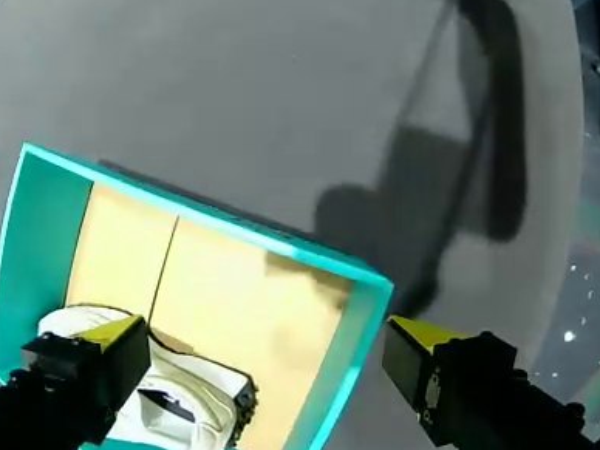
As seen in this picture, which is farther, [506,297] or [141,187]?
[506,297]

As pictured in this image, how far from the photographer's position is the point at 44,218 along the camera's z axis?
0.303m

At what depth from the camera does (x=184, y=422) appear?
0.305m

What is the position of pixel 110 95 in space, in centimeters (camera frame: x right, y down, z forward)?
(-27.2, -18.5, 38.8)

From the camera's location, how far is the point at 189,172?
37.3 centimetres

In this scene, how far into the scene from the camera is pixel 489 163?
1.142 feet

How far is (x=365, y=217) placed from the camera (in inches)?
14.05

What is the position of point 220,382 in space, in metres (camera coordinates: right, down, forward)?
(-0.087, 0.180, 0.333)

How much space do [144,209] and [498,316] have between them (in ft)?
1.503

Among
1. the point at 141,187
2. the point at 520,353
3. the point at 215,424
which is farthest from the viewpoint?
the point at 520,353

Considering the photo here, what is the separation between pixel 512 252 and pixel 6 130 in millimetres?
834

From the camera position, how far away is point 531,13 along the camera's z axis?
1.128 feet

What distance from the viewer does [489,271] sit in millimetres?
344

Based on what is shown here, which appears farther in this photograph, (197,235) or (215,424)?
(197,235)

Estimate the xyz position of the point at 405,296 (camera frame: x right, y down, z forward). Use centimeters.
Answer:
(11.9, 8.1, 35.0)

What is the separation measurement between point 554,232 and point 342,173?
300mm

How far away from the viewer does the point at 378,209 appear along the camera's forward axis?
0.356m

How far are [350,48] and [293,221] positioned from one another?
0.747 ft

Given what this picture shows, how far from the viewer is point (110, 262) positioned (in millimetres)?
374

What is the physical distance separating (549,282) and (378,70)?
0.357m

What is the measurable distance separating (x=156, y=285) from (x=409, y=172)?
32.6 centimetres

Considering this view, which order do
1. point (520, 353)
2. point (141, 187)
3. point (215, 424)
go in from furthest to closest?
1. point (520, 353)
2. point (215, 424)
3. point (141, 187)
